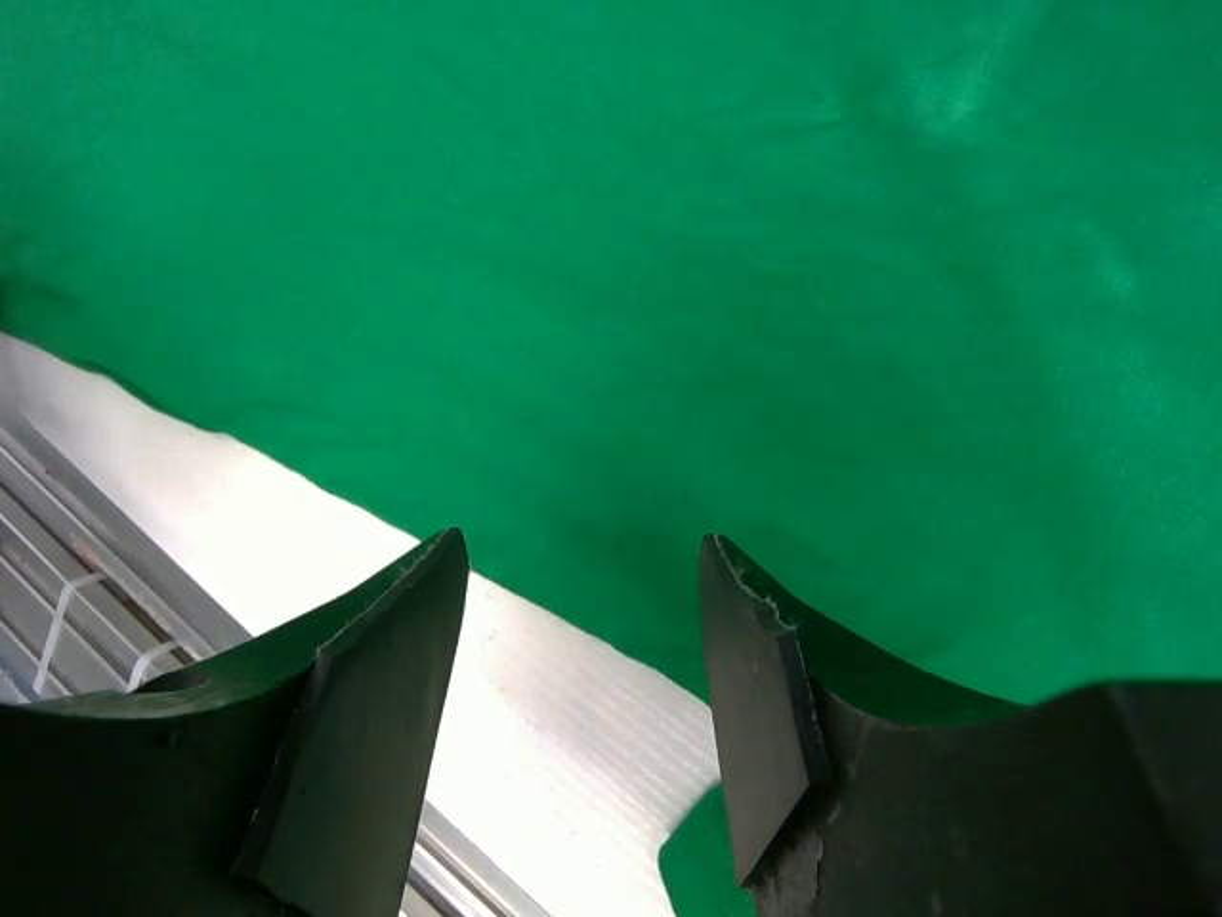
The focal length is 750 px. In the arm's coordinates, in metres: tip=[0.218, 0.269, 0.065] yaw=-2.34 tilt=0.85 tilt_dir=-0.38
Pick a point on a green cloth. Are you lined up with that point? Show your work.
Green cloth: pixel (842, 285)
Spot straight below the gripper: (661, 515)
Offset right in the image ≈ 0.043 m
Offset up in the image ≈ 0.056 m
Image right, in the arm's axes = (cos(yaw), sin(yaw)) = (cos(-2.34), sin(-2.34)) = (-0.696, -0.718)
Image up, in the arm's axes = (-sin(yaw), cos(yaw)) = (0.718, -0.696)
Move = offset right * image right + offset up * image up = 0.043 * (-0.696, -0.718) + 0.056 * (0.718, -0.696) = (0.010, -0.070) m
New position = tip + move = (0.218, 0.269) + (0.010, -0.070) = (0.228, 0.199) m
Distance to move = sqrt(0.010^2 + (-0.070)^2) = 0.071 m
Lined up (within 0.02 m)? 0.071 >= 0.02, so no
